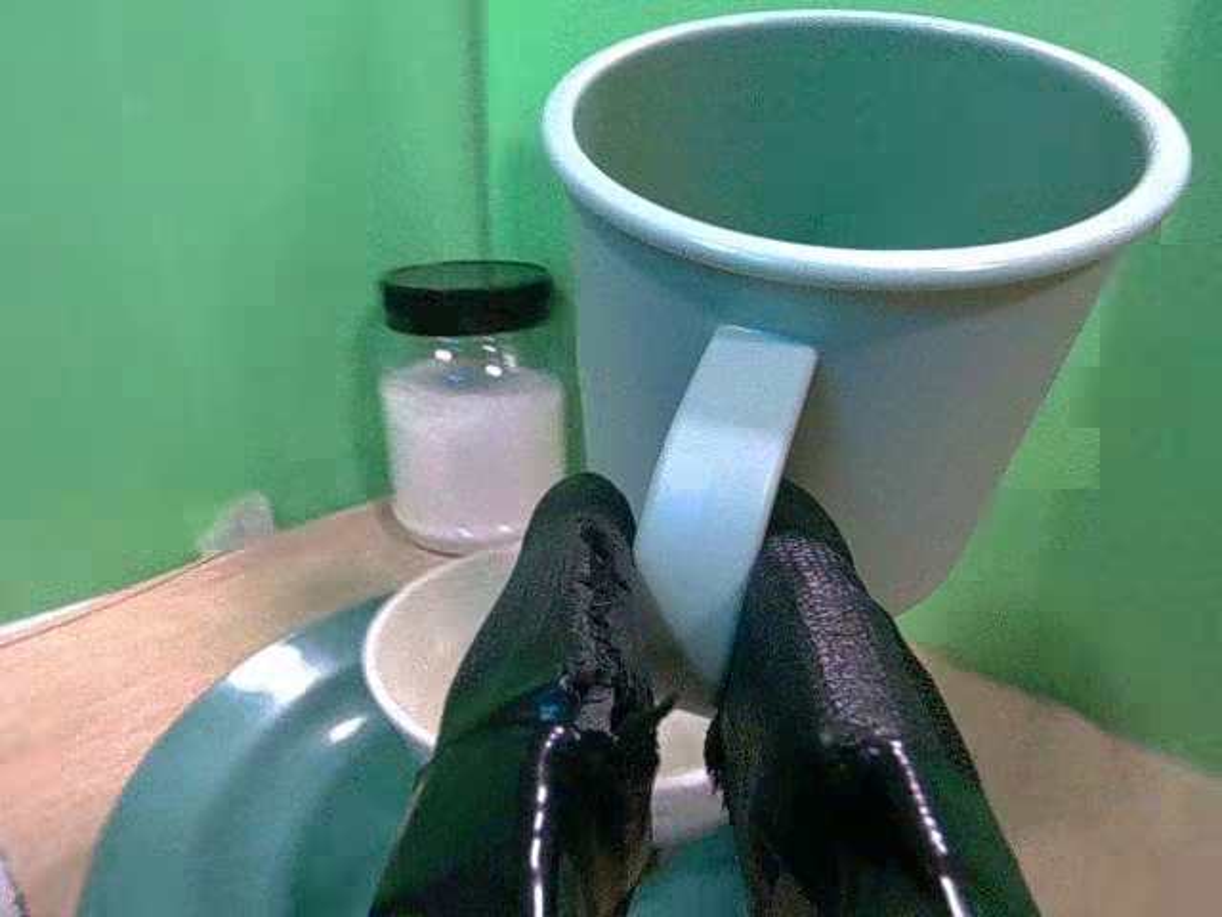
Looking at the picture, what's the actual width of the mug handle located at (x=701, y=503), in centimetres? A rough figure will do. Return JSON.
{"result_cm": 1}
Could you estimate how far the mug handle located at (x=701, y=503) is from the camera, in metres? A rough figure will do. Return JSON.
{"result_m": 0.07}
